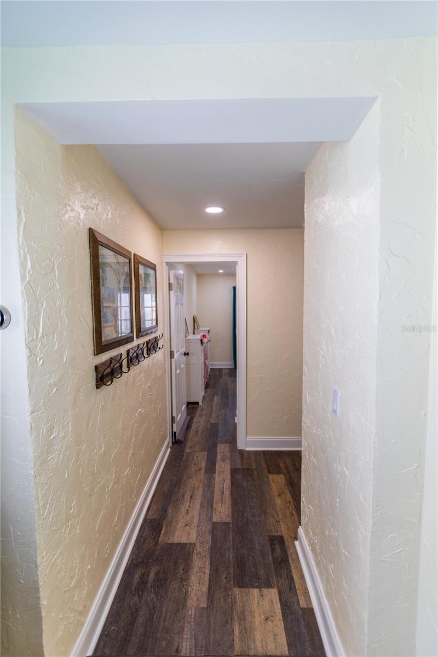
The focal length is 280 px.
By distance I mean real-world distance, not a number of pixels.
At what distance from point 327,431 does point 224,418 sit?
2.70 meters

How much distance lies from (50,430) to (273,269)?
7.69ft

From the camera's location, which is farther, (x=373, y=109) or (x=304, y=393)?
(x=304, y=393)

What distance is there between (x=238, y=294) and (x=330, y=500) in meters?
1.95

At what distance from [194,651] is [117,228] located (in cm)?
208

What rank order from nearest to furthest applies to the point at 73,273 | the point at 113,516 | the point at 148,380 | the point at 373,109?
1. the point at 373,109
2. the point at 73,273
3. the point at 113,516
4. the point at 148,380

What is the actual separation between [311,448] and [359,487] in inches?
21.0

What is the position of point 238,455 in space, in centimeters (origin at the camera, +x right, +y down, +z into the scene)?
(20, 129, 285)

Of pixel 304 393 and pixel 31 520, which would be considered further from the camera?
pixel 304 393

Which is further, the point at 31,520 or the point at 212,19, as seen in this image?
the point at 31,520

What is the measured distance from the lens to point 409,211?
2.70 ft

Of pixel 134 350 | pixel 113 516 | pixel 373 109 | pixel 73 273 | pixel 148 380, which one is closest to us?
pixel 373 109

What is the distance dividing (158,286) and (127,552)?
1961mm

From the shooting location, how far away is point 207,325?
6.68 m

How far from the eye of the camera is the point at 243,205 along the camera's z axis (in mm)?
2094

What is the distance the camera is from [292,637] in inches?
49.9

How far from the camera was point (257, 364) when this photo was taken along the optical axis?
2.88 m

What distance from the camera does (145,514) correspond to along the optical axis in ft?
6.63

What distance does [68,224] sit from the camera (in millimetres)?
1102

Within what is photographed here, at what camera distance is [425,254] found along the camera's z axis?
828 mm

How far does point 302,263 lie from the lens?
2.78 m

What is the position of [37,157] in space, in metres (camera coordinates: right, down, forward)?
(-0.60, -0.56, 0.93)

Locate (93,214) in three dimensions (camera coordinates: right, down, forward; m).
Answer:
(-0.59, -0.54, 1.33)
